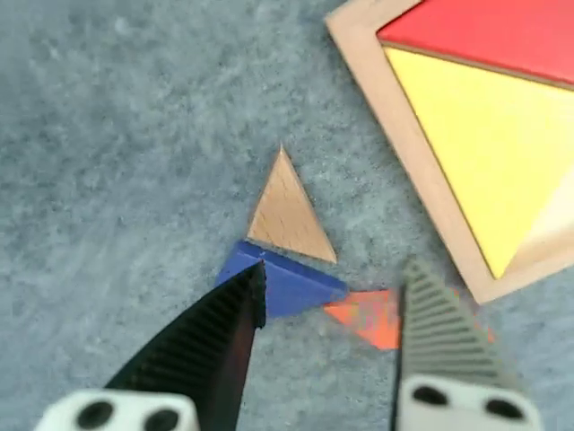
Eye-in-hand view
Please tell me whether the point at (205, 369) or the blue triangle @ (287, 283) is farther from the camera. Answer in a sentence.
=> My answer is the blue triangle @ (287, 283).
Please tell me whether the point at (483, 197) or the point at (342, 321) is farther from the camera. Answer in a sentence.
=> My answer is the point at (342, 321).
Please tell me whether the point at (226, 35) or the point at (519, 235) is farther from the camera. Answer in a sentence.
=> My answer is the point at (519, 235).
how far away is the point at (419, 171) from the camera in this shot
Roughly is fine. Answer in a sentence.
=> I'd estimate 13 centimeters.
